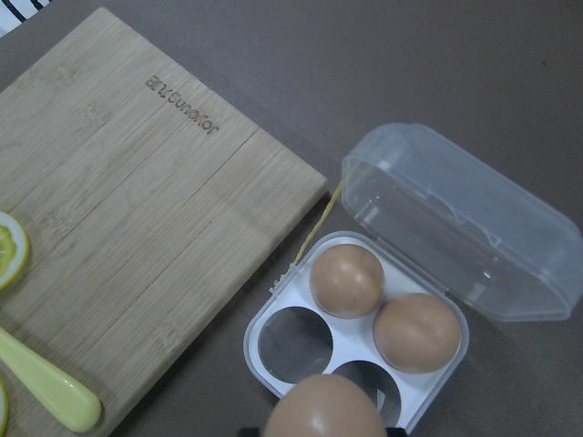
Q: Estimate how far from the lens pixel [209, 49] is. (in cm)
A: Looks like 34.6 cm.
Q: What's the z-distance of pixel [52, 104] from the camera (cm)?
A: It's about 32.1 cm away.
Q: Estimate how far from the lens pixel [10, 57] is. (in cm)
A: Close to 35.2 cm.
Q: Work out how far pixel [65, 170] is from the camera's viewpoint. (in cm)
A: Depth: 30.3 cm.
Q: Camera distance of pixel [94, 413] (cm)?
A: Around 24.6 cm.
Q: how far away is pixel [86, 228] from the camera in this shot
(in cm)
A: Maybe 28.9 cm.
